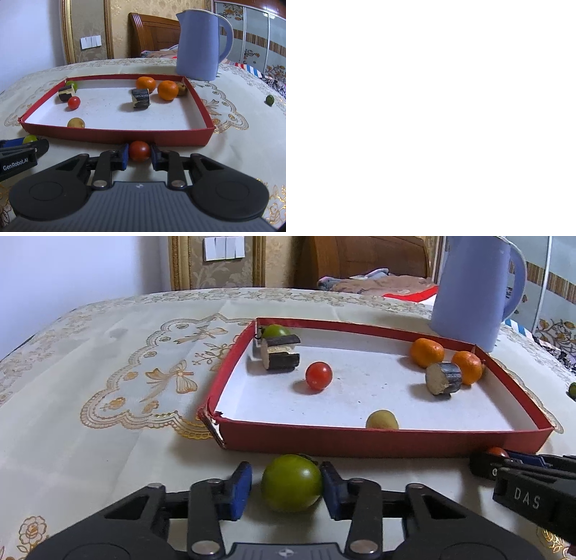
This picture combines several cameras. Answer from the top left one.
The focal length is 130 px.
<question>Which sits in front relative to the camera, the red tomato at (140, 151) or the point at (168, 88)?</question>
<answer>The red tomato at (140, 151).</answer>
<question>Please estimate how far the point at (231, 136) lies from the red tomato at (140, 151).</question>
<answer>159mm.</answer>
<question>Between the point at (168, 88) and the point at (234, 30), what's the distance?</question>
<answer>3618mm.</answer>
<question>distance from camera to the point at (157, 64)?</question>
<answer>528mm.</answer>
<question>How far into the scene is the point at (234, 30), counting from the camera?</question>
<answer>2188mm.</answer>
<question>What is the distance between the camera and the point at (132, 106)?</question>
<answer>257mm.</answer>
<question>Say which is nearer to the lens: the point at (243, 61) or the point at (174, 25).</question>
<answer>The point at (174, 25).</answer>
<question>Depth reading at the point at (231, 136)?</question>
<answer>179mm.</answer>
